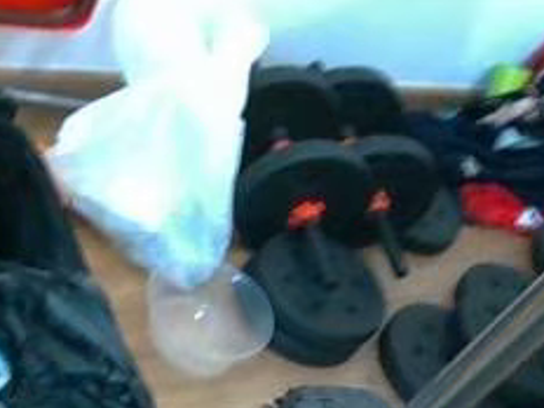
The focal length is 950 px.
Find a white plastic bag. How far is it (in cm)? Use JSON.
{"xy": [144, 158], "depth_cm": 114.9}
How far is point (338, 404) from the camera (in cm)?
9.3
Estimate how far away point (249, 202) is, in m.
1.21
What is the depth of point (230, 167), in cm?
115.7
